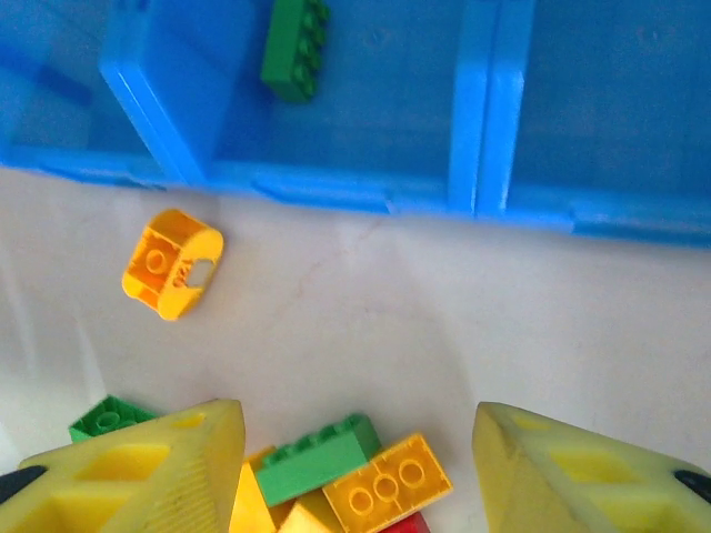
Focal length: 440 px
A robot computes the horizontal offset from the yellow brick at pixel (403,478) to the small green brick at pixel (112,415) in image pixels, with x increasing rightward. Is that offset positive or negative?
Negative
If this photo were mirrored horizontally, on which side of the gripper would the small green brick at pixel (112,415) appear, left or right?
Right
